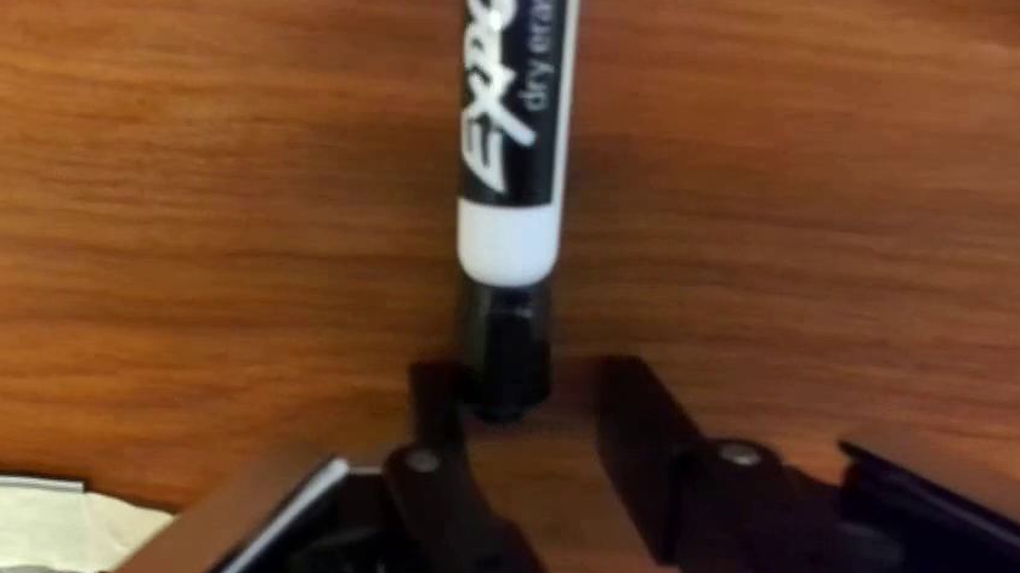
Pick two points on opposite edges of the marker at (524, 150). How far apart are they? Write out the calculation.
Actual span ≈ 1.7 cm
Edges: (459, 147), (567, 152)
Apparent span = √((567 − 459)² + (152 − 147)²) = 108 px
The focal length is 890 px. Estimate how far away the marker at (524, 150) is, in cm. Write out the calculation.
Depth = focal length × actual span / apparent span = 890 × 1.7 / 108 = 14.0 cm
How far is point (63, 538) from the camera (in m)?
0.194
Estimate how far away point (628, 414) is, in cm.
14.7
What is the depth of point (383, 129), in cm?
15.4
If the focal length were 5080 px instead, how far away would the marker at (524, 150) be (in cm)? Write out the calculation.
Depth = focal length × actual span / apparent span = 5080 × 1.7 / 108 = 80.0 cm
